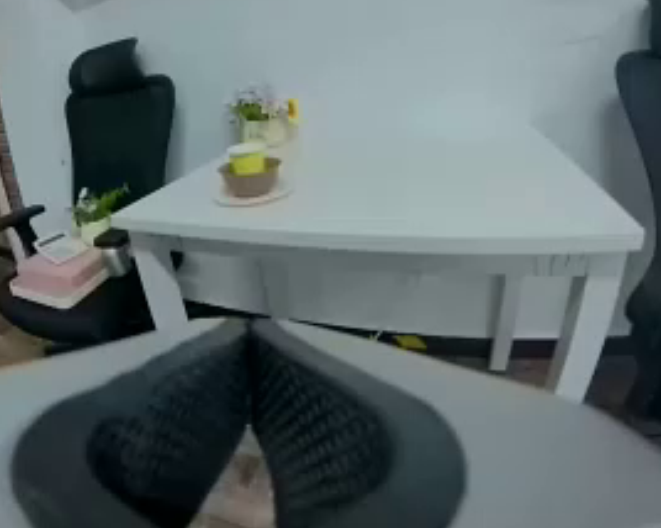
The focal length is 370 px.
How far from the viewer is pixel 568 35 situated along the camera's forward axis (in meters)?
0.754

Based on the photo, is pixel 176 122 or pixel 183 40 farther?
pixel 176 122

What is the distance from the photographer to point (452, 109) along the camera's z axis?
0.920 meters

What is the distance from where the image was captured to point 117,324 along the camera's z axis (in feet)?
3.018

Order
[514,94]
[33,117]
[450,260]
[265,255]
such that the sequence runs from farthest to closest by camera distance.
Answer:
[33,117] > [514,94] > [265,255] > [450,260]

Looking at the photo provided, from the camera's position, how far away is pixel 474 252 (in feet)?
1.537

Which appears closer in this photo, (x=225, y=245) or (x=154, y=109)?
(x=225, y=245)

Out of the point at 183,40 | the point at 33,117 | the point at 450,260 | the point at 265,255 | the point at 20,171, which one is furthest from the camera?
the point at 20,171

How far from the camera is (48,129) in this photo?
108.2 centimetres

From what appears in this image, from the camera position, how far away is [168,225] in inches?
22.67

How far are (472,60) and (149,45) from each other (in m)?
1.022

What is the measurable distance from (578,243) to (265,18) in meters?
0.935

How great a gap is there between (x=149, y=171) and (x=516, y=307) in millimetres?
1219

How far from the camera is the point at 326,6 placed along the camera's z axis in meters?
0.830

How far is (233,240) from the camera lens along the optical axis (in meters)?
0.553

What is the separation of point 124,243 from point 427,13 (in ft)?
3.424

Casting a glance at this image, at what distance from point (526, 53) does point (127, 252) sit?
1.226m

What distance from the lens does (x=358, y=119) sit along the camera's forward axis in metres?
0.989

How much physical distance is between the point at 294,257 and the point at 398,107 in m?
0.608

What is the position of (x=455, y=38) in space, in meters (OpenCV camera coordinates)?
(0.340, -0.539, 0.818)

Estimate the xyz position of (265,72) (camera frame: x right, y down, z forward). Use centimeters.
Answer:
(-18.0, -54.9, 96.9)

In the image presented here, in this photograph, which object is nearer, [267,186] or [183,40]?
[267,186]

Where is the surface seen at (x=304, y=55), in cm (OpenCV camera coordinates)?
(-5.7, -56.9, 91.8)
